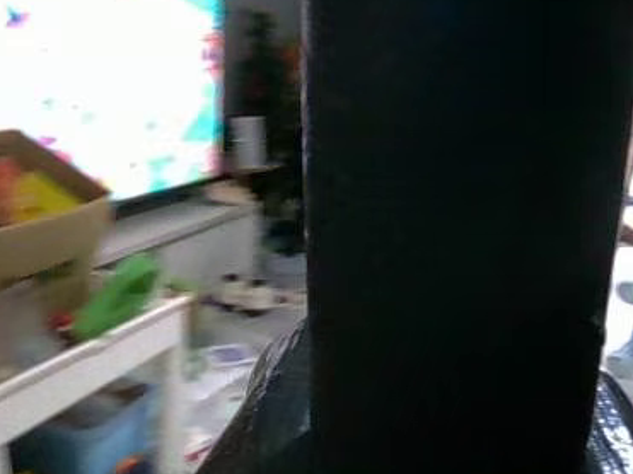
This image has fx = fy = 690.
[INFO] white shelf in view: Yep.
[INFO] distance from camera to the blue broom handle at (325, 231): Not in this picture.
